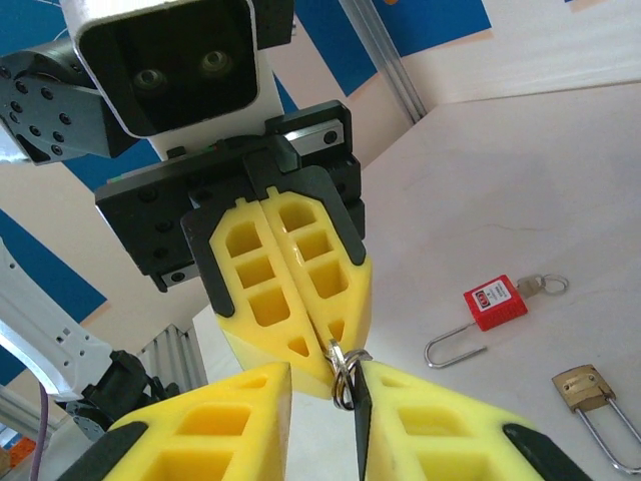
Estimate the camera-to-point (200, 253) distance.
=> Somewhere near 12.2 centimeters.
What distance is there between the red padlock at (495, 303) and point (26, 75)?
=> Roughly 37.8 centimeters in a straight line.
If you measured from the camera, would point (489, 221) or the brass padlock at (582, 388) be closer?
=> The brass padlock at (582, 388) is nearer the lens.
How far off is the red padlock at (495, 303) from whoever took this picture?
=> Somewhere near 36.0 centimeters.
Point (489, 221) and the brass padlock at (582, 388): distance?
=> I get 24.7 centimeters.
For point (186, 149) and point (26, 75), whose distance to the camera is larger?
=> Point (26, 75) is the farther one.
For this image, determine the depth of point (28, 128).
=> About 21.5 centimeters from the camera.
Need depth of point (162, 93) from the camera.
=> Looks like 10.7 centimeters.
